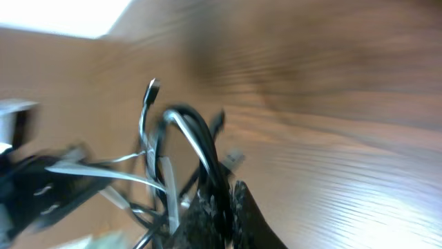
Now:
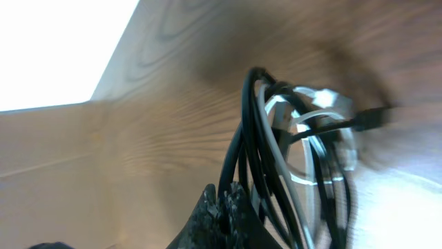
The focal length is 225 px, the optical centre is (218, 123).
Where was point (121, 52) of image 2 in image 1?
out of view
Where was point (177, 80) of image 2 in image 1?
[207, 37]
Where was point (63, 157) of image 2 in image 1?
[66, 91]
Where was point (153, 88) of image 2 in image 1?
[176, 40]
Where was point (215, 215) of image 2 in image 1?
on the gripper
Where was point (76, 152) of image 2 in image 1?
[80, 89]
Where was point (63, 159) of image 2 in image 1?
[65, 93]
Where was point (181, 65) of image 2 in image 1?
[215, 20]
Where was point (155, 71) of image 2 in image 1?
[182, 21]
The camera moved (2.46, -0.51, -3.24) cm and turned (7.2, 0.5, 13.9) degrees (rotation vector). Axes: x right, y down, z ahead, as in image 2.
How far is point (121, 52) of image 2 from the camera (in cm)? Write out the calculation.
Match in image 1: out of view, so can't triangulate
Estimated depth ≈ 55.4 cm
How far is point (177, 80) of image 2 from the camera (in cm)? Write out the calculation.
Match in image 1: (207, 37)
Lens distortion: small
Corrected for the turn = (207, 37) rotated by (-7.2, -0.5, -13.9) degrees = (189, 73)
Parallax in x = 189 - 177 = 12 px
Pixels from centre = 189 - 218 = -29 px
Depth = (focal length × move right - pixels from centre × move ahead) / parallax = (225 × 2.46 - (-29) × (-3.24)) / 12 = (553.5 - 93.96) / 12 = 459.54 / 12 = 38.3 cm
